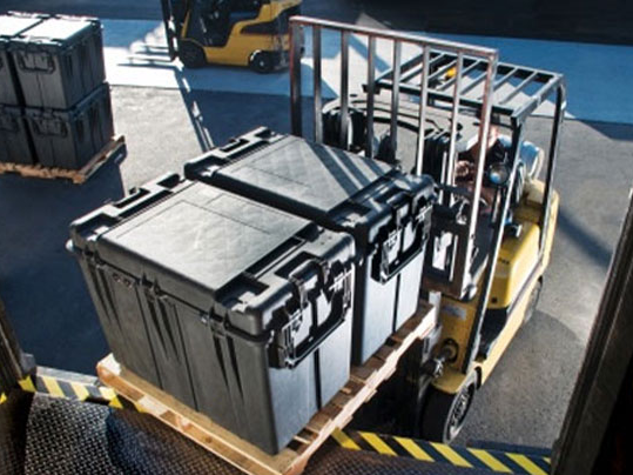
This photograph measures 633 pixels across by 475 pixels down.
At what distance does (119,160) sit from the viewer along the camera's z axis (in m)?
9.33

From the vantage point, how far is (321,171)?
3.25 m

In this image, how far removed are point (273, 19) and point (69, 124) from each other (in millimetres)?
4724

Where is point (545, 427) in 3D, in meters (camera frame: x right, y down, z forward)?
(1.86, 1.54, 5.24)

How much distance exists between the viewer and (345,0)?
1706cm

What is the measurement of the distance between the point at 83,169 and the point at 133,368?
6.06 metres

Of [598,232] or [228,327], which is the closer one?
[228,327]

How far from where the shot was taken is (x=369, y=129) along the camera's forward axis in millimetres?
3662

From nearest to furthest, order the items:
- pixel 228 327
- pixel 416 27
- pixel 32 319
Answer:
pixel 228 327, pixel 32 319, pixel 416 27

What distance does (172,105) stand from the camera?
11.1 meters

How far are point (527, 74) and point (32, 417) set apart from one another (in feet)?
12.3

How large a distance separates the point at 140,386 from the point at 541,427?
3.48 metres

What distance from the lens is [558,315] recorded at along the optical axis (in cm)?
637

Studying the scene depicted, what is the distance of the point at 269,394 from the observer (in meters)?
2.61

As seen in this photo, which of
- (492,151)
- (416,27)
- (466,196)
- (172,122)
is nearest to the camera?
(466,196)

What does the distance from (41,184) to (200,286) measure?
23.2 ft

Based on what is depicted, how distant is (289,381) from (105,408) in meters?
1.54

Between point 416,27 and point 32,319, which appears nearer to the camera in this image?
point 32,319

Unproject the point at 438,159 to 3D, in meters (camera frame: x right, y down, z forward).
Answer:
(0.72, -0.46, 3.80)

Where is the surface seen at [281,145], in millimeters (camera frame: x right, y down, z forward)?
(-194, -508, 3534)

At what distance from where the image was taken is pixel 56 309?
6350 millimetres

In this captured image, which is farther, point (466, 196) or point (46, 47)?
point (46, 47)

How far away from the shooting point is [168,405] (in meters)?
3.12
